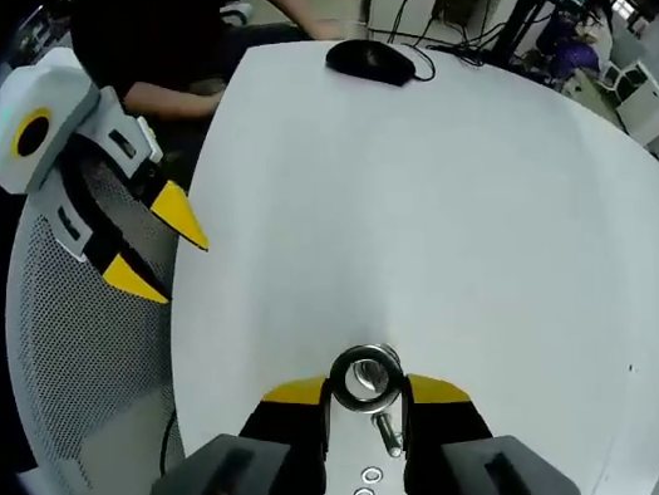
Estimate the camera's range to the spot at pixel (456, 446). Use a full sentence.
The z-distance from the camera to the spot at pixel (456, 446) is 46 millimeters.
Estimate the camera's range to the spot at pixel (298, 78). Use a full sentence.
The z-distance from the camera to the spot at pixel (298, 78) is 283 millimeters.
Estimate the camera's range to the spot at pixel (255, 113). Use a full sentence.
The z-distance from the camera to the spot at pixel (255, 113) is 269 millimeters.
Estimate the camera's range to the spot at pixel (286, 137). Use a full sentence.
The z-distance from the camera to the spot at pixel (286, 137) is 256 millimeters.
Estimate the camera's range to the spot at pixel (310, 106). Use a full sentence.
The z-distance from the camera to the spot at pixel (310, 106) is 268 millimeters.
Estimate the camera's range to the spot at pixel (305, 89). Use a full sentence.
The z-distance from the camera to the spot at pixel (305, 89) is 276 millimeters.
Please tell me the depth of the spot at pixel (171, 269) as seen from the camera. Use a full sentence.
The camera is separated from the spot at pixel (171, 269) by 240 millimeters.
